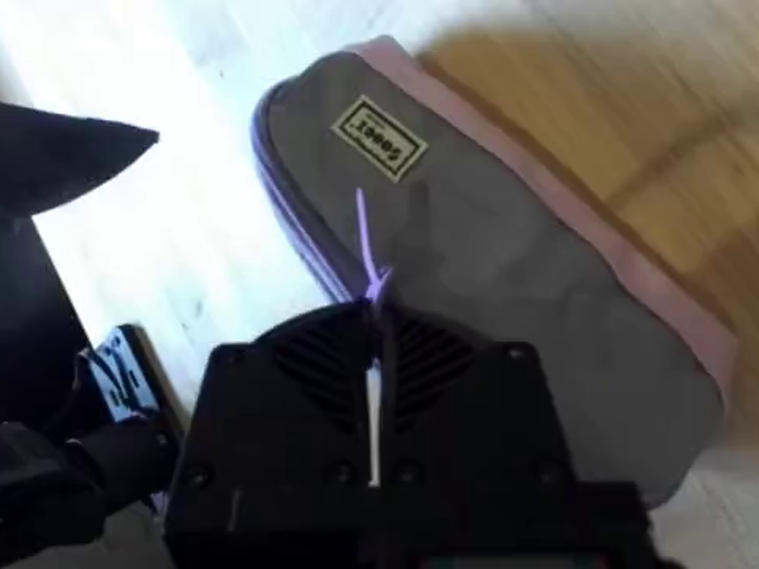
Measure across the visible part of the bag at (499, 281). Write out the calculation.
Actual span ≈ 21.6 cm
Edges: (271, 92), (701, 450)
Apparent span = √((701 − 271)² + (450 − 92)²) = 560 px
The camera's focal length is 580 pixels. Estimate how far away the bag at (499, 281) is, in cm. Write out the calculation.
Depth = focal length × actual span ÷ apparent span = 580 × 21.6 ÷ 560 = 22.4 cm
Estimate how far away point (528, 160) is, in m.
0.247
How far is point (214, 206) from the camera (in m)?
0.393
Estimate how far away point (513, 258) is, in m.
0.221
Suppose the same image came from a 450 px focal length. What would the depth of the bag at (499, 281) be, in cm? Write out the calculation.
Depth = focal length × actual span ÷ apparent span = 450 × 21.6 ÷ 560 = 17.4 cm
